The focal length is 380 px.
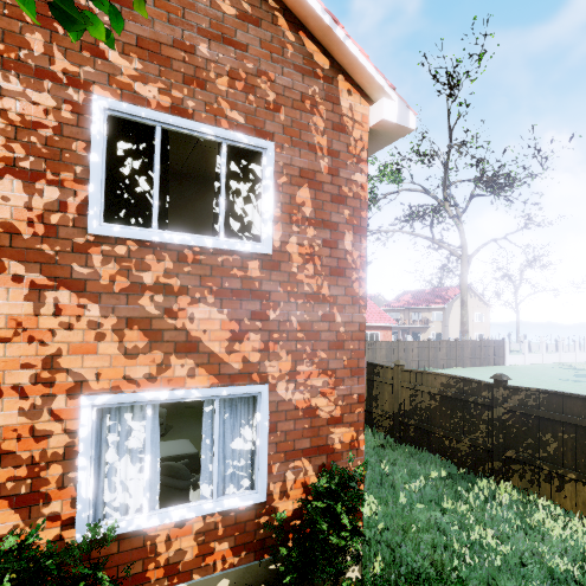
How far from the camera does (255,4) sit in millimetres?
4847

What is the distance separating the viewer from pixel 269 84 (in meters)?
4.87

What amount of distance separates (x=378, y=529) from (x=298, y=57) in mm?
7392

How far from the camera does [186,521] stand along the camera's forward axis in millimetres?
4059

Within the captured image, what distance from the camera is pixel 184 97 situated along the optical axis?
4353 millimetres

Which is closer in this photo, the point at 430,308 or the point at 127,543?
the point at 127,543

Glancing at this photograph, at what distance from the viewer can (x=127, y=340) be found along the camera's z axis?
3.91 m

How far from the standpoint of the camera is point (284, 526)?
4.60 m

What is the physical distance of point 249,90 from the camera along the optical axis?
4737 millimetres

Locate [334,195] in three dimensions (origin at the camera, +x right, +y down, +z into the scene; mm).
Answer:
(570, -1318, 5248)

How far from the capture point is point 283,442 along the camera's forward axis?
466 centimetres

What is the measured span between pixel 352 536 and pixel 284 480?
3.56 feet

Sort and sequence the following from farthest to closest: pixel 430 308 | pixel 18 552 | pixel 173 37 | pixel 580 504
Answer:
pixel 430 308 > pixel 580 504 > pixel 173 37 > pixel 18 552

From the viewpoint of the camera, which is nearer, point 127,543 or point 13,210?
point 13,210

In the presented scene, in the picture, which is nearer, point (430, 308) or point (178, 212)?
point (178, 212)

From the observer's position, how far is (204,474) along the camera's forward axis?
4323mm

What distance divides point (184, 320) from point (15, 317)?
4.97 feet

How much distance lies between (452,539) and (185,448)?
194 inches

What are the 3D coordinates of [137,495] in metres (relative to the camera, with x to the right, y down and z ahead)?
(-1.67, 2.18, 3.99)

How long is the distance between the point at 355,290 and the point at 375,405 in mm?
7857

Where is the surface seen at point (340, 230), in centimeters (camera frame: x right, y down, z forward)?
(66, -85, 526)

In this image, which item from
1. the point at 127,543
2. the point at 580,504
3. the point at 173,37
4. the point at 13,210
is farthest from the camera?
the point at 580,504

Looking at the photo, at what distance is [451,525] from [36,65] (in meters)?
8.71
